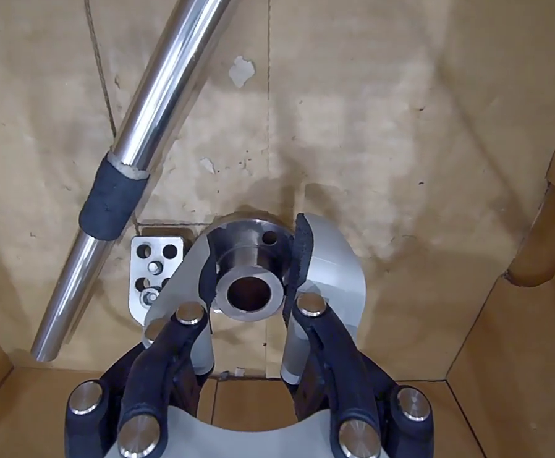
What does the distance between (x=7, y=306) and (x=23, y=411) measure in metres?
0.068

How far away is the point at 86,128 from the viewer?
4.92 inches

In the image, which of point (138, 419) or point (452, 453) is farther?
point (452, 453)

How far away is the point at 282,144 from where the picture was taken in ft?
0.422

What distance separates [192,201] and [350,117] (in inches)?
3.16

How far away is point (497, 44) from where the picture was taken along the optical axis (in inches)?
4.37

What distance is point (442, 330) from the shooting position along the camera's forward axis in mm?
177

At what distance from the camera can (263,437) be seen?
0.061 meters

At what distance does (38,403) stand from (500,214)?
0.954 feet

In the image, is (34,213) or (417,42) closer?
(417,42)

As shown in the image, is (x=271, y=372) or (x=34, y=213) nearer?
(x=34, y=213)

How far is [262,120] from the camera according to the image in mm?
124

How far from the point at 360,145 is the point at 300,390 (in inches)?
3.89

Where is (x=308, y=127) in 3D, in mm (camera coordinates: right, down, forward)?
(12, -43, 126)

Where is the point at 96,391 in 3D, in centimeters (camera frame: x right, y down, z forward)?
(-4.5, 4.0, 6.8)

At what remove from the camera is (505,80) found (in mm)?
117

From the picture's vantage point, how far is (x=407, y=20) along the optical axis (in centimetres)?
10.8

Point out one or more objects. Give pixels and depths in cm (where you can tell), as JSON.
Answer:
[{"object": "steel flanged hub", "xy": [246, 290], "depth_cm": 11.7}, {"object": "small perforated metal plate", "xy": [149, 274], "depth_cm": 14.4}, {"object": "chrome tube", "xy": [172, 65]}]
